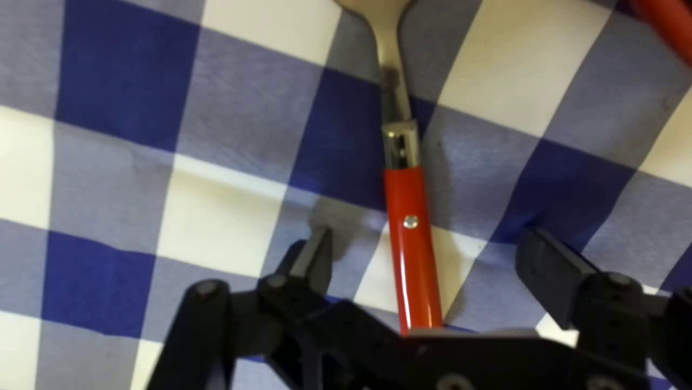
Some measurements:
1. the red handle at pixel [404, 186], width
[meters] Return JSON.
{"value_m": 0.015}
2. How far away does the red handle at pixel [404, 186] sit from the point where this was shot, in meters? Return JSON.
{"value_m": 0.144}
